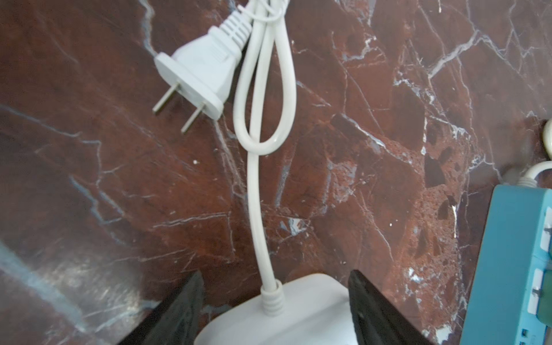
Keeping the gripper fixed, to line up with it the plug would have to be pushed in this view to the right.
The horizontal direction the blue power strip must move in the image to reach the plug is left.
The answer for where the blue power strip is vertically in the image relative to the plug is down.
